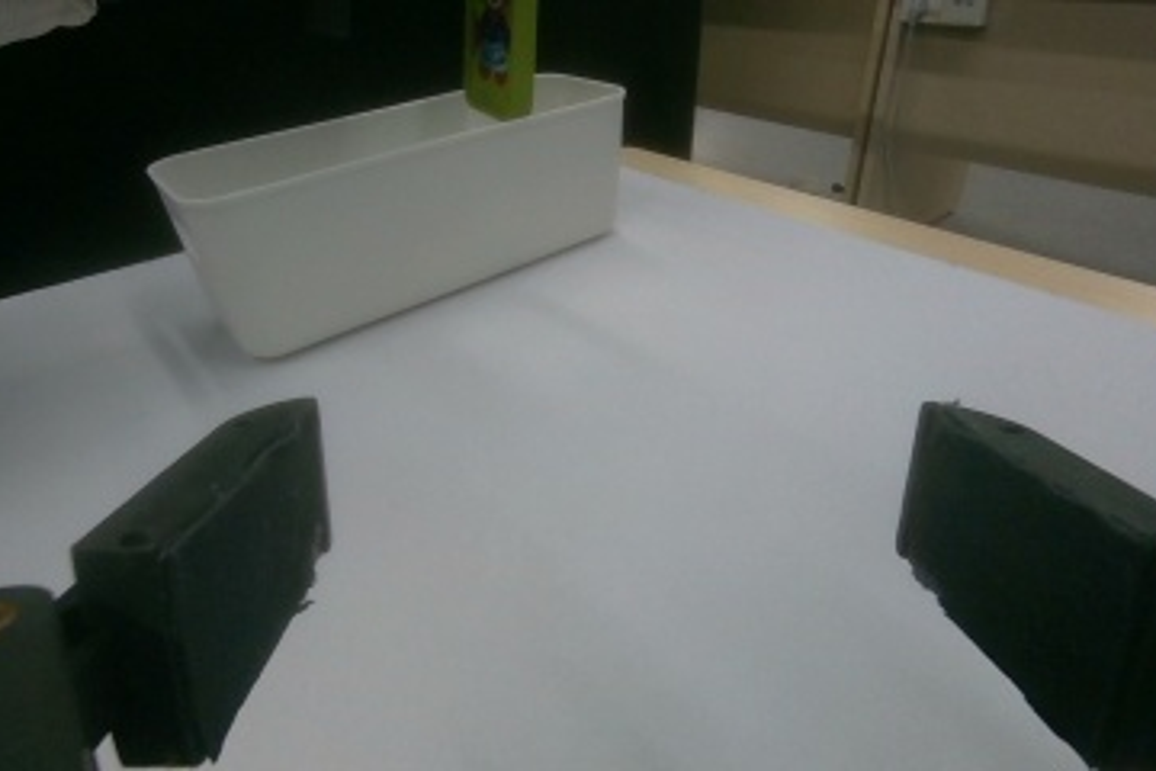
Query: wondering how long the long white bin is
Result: 10.2 inches
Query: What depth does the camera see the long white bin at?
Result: 14.2 inches
